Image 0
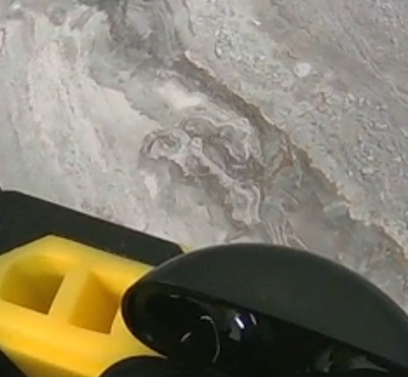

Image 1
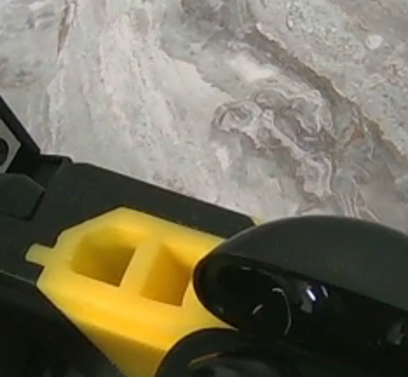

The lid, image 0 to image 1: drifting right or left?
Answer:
Right.
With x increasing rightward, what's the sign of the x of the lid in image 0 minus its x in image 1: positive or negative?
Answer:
Negative.
